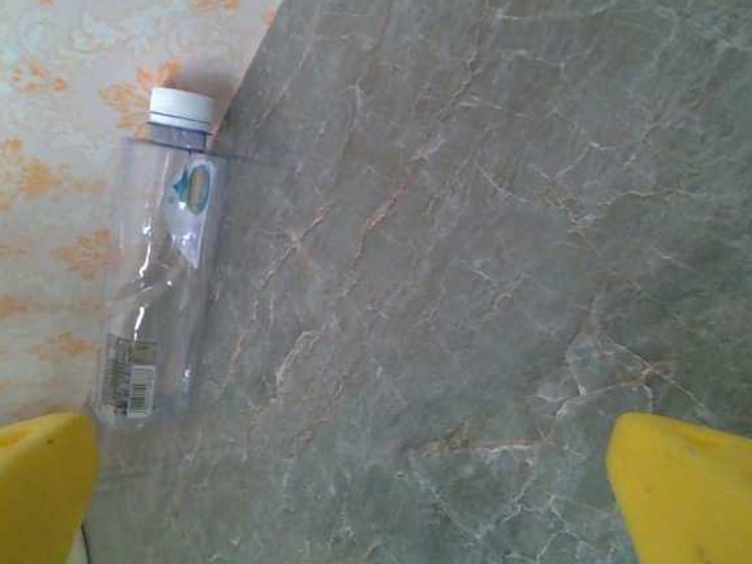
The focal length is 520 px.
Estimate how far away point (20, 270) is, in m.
0.355
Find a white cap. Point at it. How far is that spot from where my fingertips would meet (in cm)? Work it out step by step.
Where the fingertips would meet: at (352, 437), depth ≈ 9.3 cm
White cap: at (177, 108), depth ≈ 25.7 cm
Forward = object depth - fingertip depth = 25.7 - 9.3 = 16.4 cm
Right of the fingertips ≈ -8.7 cm
Down from the fingertips ≈ -10.3 cm
Straight-line distance = sqrt(forward^2 + right^2 + down^2) = sqrt(16.4^2 + (-8.7)^2 + (-10.3)^2) = 21.2 cm
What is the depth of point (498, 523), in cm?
13.8
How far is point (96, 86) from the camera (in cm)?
26.2
